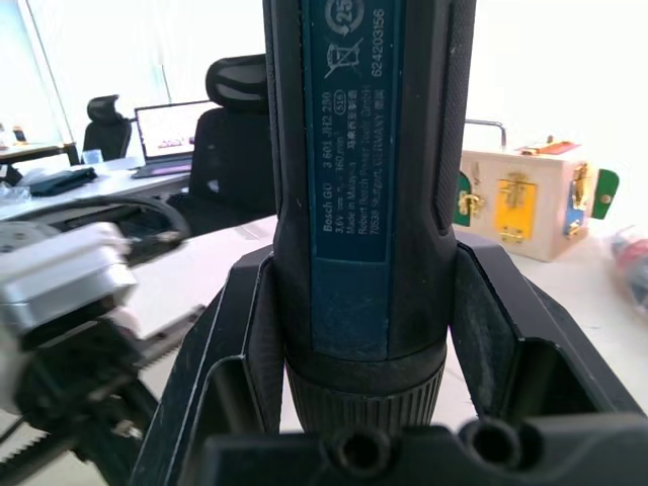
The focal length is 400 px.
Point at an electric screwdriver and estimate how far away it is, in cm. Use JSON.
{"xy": [368, 75], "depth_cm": 6.1}
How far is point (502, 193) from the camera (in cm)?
47.8
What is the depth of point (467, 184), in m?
0.51
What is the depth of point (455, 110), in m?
0.07
